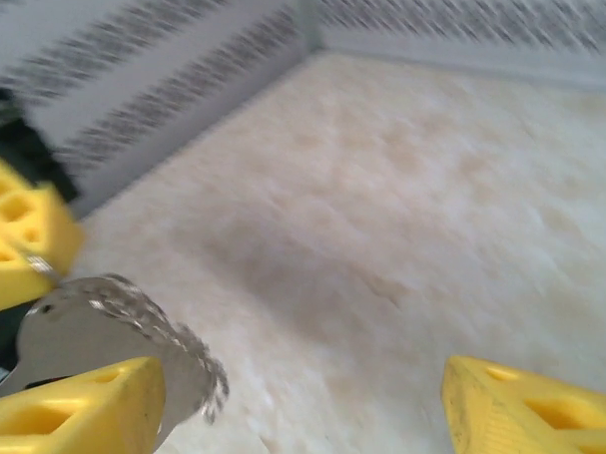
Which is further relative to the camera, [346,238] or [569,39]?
[569,39]

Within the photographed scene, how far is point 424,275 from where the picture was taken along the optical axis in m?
0.421

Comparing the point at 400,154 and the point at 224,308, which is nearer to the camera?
the point at 224,308

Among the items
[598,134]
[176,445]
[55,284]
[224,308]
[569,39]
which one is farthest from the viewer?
[569,39]

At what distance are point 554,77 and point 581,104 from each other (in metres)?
0.076

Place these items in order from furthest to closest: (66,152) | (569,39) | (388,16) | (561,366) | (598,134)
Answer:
(388,16) > (66,152) > (569,39) > (598,134) > (561,366)

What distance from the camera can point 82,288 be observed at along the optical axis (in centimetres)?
15.0

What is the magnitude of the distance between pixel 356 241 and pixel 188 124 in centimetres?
51.1

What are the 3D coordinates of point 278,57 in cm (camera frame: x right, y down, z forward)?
(-5.8, -39.2, 90.2)

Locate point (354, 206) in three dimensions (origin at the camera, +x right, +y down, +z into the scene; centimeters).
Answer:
(6.8, -2.8, 52.0)

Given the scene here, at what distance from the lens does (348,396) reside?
1.167 ft

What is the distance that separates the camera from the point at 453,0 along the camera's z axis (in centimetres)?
64.6

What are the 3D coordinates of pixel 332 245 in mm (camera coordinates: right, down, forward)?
(37, 23, 484)

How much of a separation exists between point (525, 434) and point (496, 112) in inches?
23.88

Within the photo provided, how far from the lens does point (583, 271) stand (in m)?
0.376

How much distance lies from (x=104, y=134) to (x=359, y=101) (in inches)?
18.42

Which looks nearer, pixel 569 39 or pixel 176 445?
pixel 176 445

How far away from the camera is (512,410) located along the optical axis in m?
0.065

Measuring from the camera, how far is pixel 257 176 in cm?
62.5

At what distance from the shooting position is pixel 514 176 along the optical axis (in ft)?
1.581

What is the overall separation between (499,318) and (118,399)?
0.371 meters

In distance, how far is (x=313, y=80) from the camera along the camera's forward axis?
2.632ft

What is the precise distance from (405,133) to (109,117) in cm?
52.2
